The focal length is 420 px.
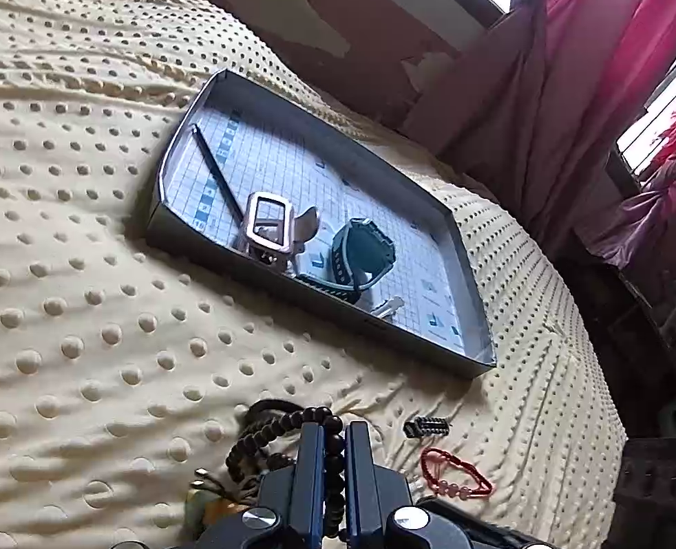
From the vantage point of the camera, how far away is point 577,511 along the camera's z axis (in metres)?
0.335

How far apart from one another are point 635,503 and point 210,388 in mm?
245

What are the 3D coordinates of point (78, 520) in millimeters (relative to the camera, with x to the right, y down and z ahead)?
(-94, 85, 111)

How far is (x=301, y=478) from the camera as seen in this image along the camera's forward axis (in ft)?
0.289

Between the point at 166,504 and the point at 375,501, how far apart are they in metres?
0.110

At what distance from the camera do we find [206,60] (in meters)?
0.455

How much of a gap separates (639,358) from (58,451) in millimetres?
1680

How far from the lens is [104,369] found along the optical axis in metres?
0.161

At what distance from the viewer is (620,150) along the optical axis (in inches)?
49.69

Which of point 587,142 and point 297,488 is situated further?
point 587,142

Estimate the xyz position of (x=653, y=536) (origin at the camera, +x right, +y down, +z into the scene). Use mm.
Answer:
(161, 123, 135)

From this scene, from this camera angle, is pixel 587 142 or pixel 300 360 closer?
pixel 300 360

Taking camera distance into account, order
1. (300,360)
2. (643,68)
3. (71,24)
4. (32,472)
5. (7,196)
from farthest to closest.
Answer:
1. (643,68)
2. (71,24)
3. (300,360)
4. (7,196)
5. (32,472)

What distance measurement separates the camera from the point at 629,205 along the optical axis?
50.76 inches

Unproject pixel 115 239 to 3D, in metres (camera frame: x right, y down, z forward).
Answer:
(-0.130, -0.024, 0.224)

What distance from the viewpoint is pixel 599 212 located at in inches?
52.25

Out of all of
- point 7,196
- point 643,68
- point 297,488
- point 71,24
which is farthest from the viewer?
point 643,68

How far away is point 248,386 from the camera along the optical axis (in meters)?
0.217

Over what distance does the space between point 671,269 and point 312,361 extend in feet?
6.123

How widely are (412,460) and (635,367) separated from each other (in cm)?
147.1

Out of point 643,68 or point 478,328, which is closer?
point 478,328

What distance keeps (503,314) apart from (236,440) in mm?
443

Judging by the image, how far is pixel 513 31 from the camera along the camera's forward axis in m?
0.993
